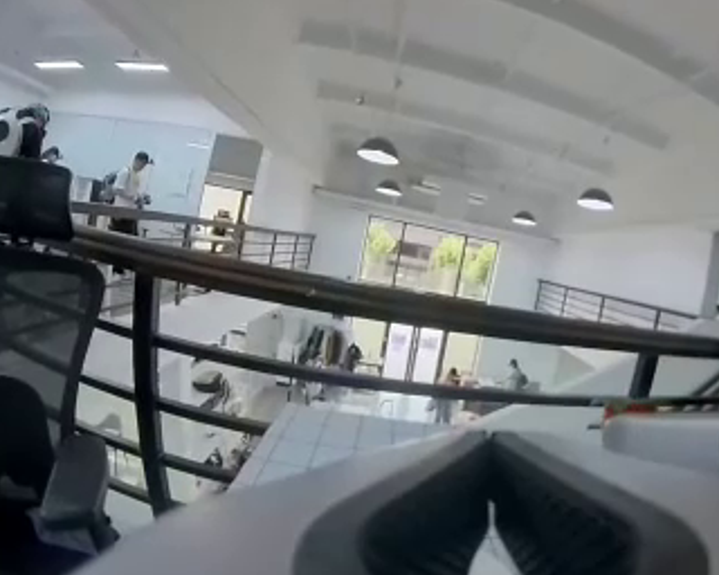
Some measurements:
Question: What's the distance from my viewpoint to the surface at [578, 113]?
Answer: 3.537 metres

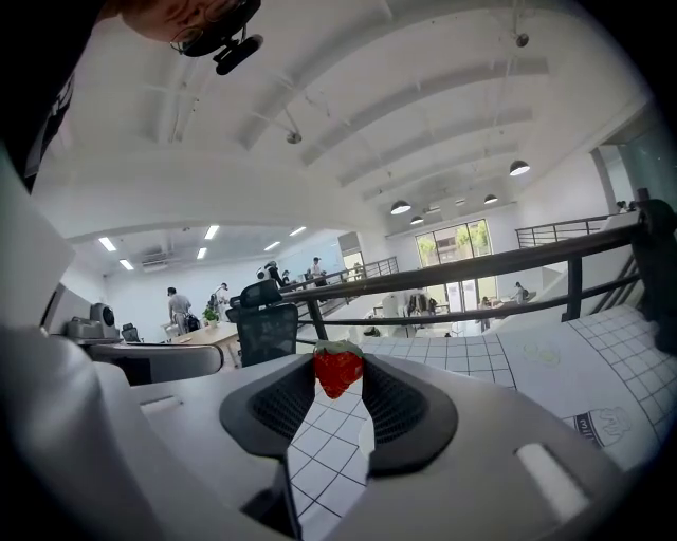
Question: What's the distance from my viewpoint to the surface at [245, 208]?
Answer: 2.257 metres

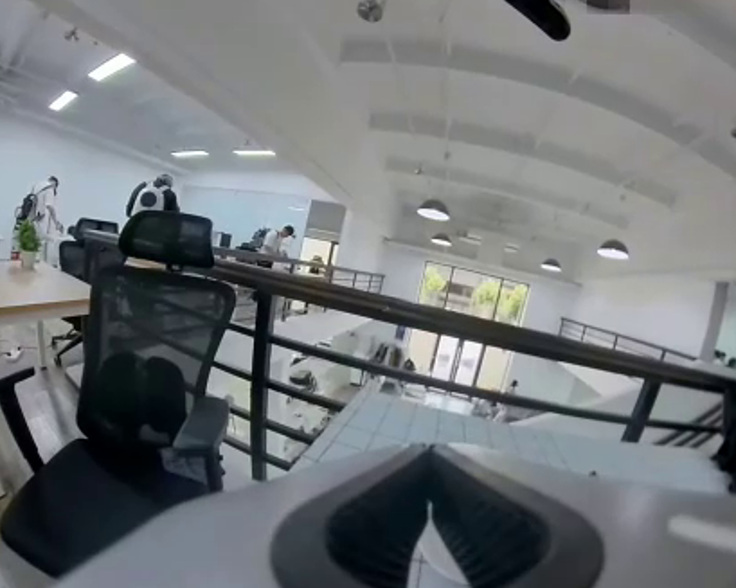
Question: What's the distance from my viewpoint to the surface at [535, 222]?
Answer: 5.223 metres

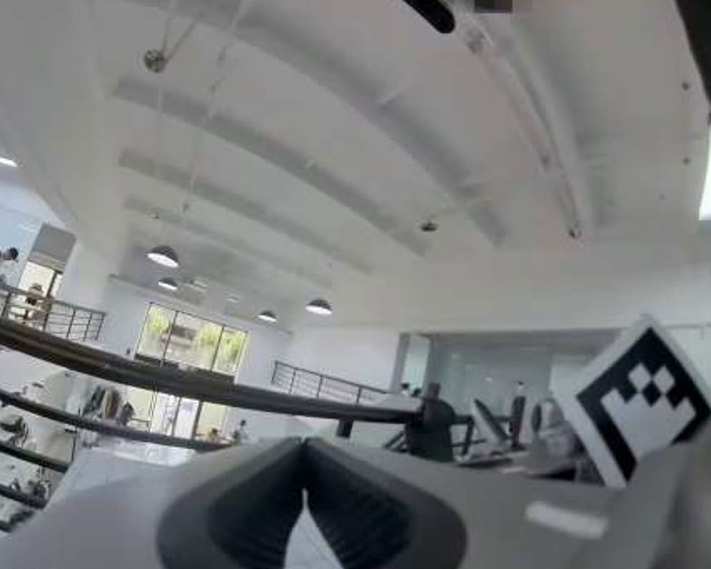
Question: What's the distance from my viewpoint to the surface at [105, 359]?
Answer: 0.475 metres

